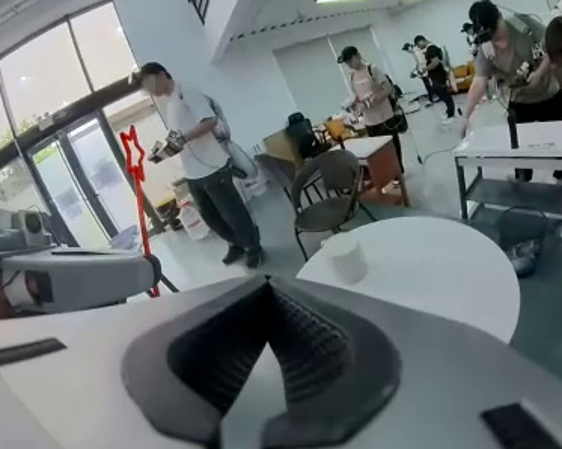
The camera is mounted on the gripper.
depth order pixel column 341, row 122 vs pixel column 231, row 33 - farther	pixel column 341, row 122
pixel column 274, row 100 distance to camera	398 cm
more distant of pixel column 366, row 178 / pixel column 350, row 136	pixel column 350, row 136
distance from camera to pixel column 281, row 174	186 cm
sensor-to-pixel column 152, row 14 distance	260 cm
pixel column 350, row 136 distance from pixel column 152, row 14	439 cm
